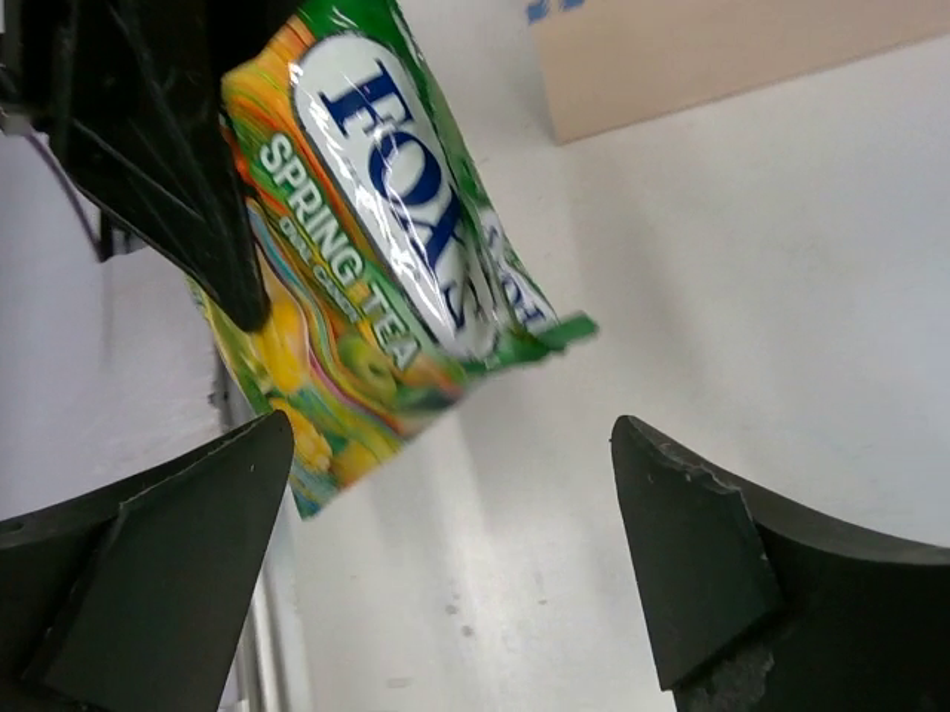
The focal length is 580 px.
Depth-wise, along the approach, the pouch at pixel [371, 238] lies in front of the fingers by 45 mm.
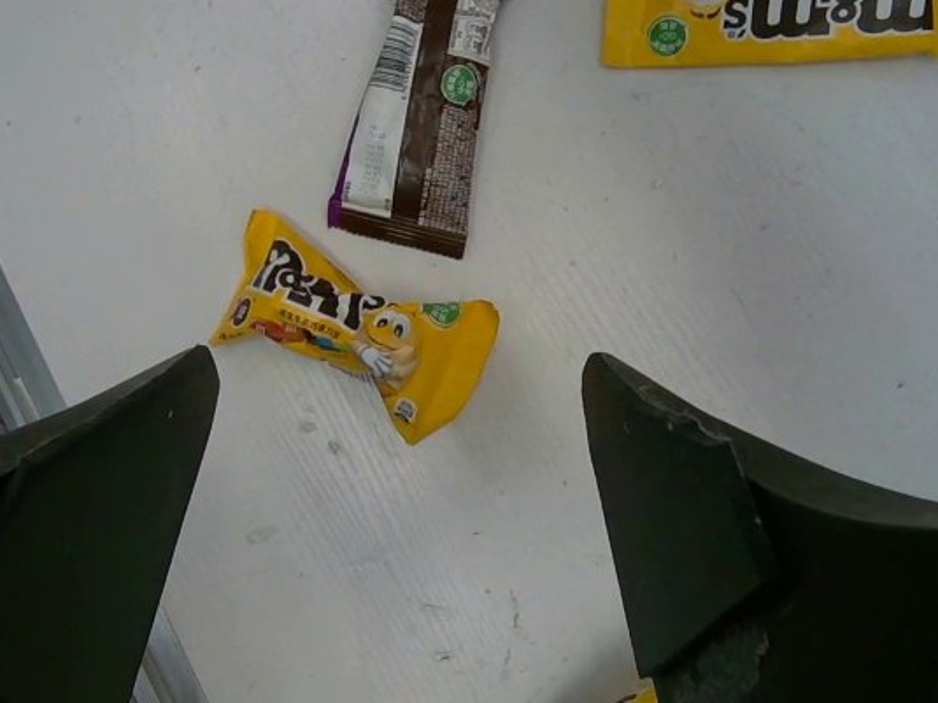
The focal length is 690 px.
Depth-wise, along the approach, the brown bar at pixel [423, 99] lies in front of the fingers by 163 mm.
